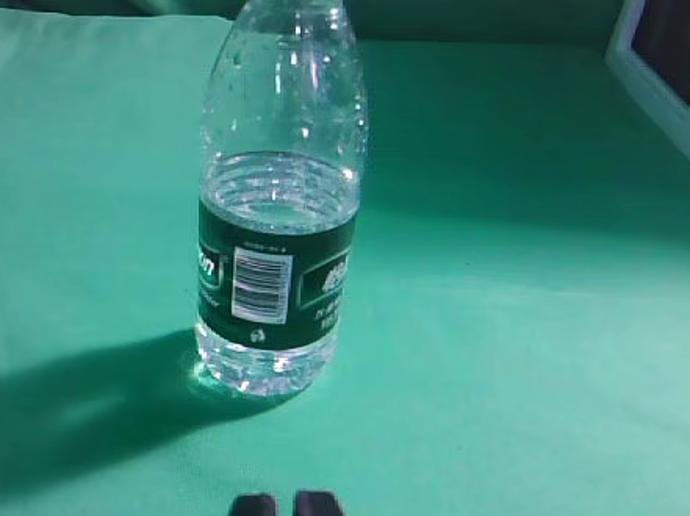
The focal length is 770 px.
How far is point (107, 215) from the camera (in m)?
0.42
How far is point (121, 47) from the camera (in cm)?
60.8
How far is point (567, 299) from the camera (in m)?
0.39
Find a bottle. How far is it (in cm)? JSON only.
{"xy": [283, 113], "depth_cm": 24.5}
